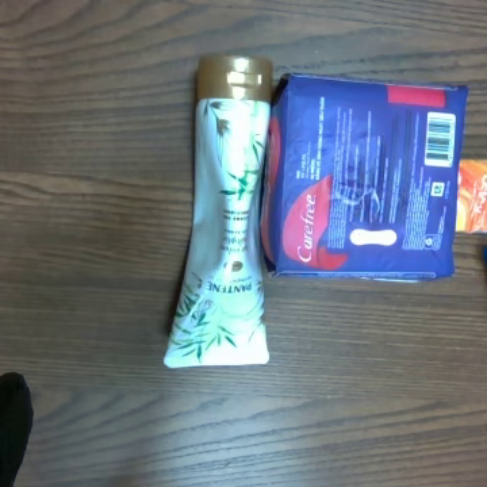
If the photo were mistakenly rotated 180 degrees and then flipped top-to-bottom, which side of centre would the blue pack be on, left or right?
a. left
b. right
Answer:
a
Suppose the image were accidentally flipped top-to-bottom. On which side of centre would the blue pack then be, left or right?
a. right
b. left
Answer:
a
